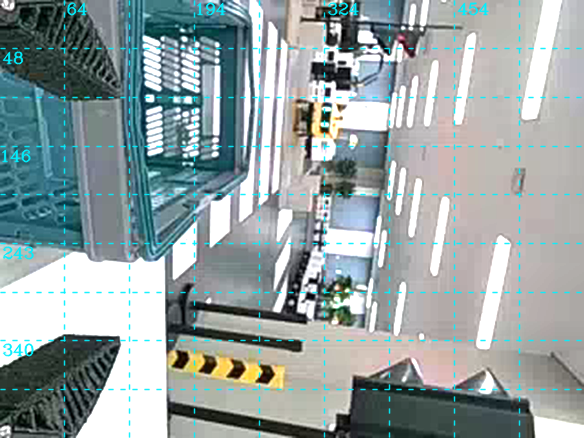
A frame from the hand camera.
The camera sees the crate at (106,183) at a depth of 0.23m.
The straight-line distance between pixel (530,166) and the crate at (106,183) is 4.12m.
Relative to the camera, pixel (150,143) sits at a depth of 0.53m.
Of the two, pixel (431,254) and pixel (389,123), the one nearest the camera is pixel (431,254).
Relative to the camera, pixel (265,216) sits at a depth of 5.58m.
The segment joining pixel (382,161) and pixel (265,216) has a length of 6.64m.
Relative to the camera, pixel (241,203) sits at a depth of 4.18m.
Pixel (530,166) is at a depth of 3.66m.
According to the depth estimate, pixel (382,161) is 11.34m from the camera.
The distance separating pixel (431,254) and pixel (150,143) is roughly 6.62m.
